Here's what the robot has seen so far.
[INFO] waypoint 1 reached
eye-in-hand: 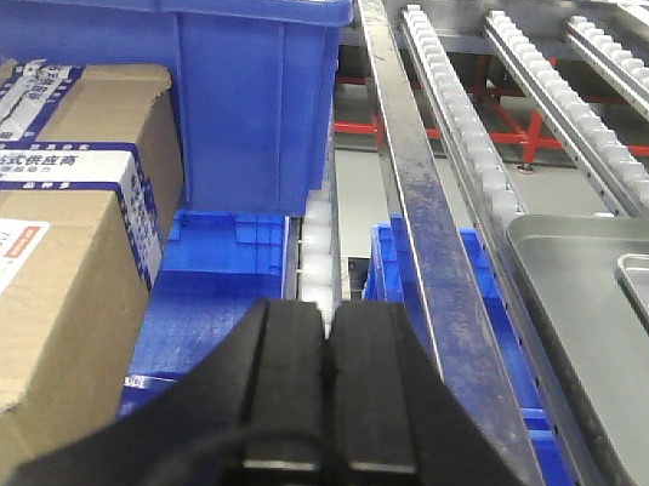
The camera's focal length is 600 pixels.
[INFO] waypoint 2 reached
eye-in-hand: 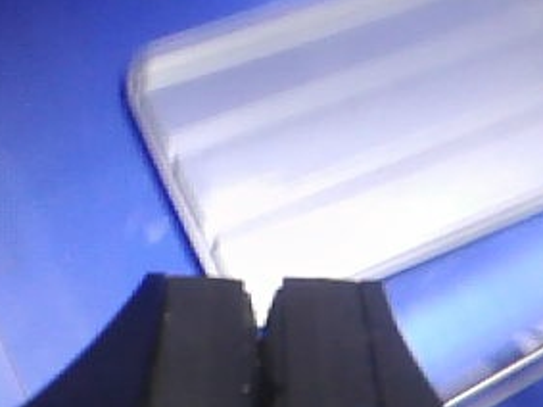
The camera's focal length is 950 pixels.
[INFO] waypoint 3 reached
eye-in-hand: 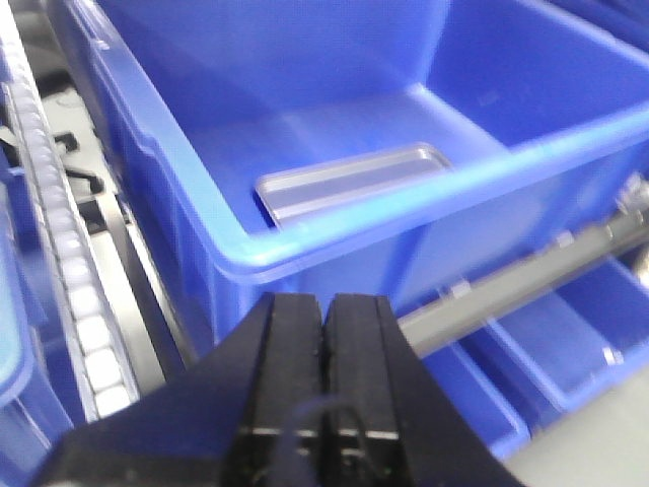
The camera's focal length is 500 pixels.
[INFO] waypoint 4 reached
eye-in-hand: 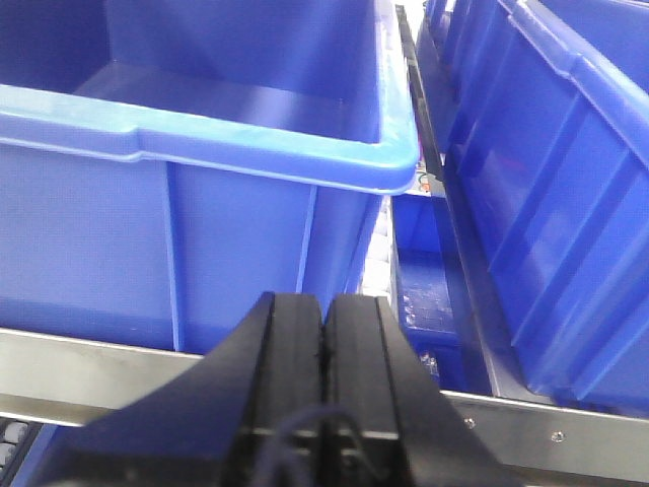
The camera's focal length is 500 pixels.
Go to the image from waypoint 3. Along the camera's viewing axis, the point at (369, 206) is 27.9 centimeters out.
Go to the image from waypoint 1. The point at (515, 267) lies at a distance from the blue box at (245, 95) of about 22.3 centimeters.
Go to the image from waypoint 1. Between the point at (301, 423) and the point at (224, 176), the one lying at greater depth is the point at (224, 176).
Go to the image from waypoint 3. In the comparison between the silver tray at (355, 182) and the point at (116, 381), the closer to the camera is the point at (116, 381).
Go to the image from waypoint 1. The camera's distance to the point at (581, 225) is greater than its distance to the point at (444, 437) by 37.0 centimeters.
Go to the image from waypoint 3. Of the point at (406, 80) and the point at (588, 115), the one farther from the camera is the point at (406, 80).
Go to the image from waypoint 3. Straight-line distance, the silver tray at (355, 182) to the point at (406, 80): 24.6 centimeters.
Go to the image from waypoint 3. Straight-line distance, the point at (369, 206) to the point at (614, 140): 24.3 centimeters.
